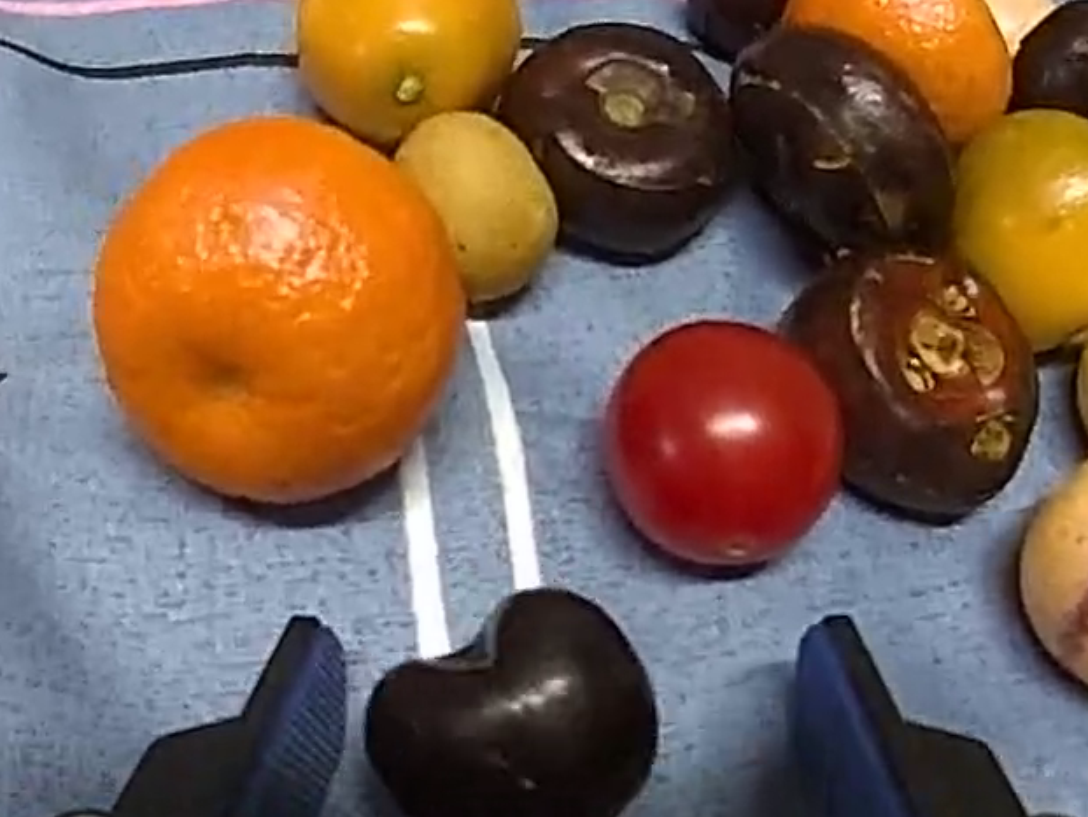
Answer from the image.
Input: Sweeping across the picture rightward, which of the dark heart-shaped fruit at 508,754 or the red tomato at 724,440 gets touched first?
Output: the dark heart-shaped fruit
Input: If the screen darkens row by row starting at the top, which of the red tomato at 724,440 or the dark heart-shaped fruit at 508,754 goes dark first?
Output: the red tomato
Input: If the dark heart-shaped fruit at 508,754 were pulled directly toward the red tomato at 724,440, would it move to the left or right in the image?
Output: right
